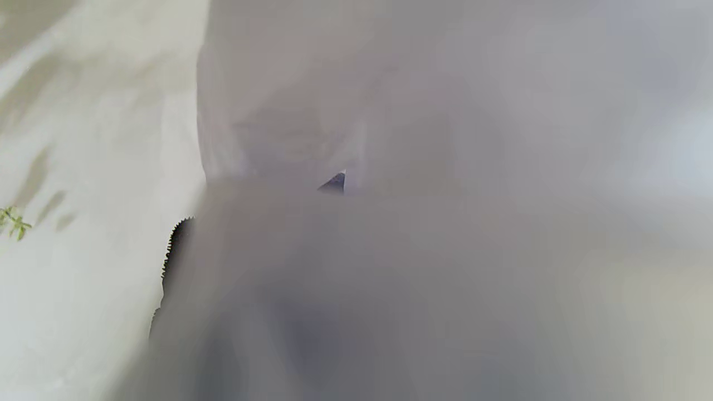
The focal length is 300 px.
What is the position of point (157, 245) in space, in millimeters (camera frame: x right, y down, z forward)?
(-198, 46, 318)

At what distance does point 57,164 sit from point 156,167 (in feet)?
0.253

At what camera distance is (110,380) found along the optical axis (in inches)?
11.62

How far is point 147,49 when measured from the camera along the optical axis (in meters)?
0.308

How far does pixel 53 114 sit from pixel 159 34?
0.127 metres

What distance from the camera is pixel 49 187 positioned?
0.263m

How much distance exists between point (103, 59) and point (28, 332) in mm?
254

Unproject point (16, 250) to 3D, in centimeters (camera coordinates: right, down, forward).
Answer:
(-27.7, 4.1, 25.0)

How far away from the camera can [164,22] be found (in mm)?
317

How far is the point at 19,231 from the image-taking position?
0.251 metres

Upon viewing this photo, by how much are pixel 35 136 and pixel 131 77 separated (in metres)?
0.096

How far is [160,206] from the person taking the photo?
1.043 ft

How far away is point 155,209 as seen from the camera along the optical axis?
315 mm

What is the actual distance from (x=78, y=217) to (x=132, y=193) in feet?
0.155

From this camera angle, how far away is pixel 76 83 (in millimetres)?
272

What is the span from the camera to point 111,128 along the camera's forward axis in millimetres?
290

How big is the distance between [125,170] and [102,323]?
150 millimetres

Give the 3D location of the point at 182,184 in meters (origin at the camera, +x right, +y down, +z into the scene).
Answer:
(-0.179, -0.019, 0.332)
